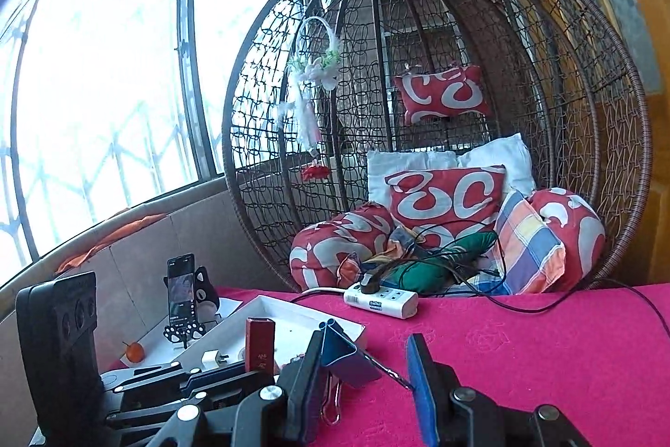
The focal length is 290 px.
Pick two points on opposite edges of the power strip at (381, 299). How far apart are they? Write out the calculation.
True size ≈ 13.3 cm
Endpoints: (345, 292), (417, 307)
Apparent size = √((417 - 345)² + (307 - 292)²) = 74 px
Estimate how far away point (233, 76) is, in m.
0.546
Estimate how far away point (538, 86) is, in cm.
63.1
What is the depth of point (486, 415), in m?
0.066
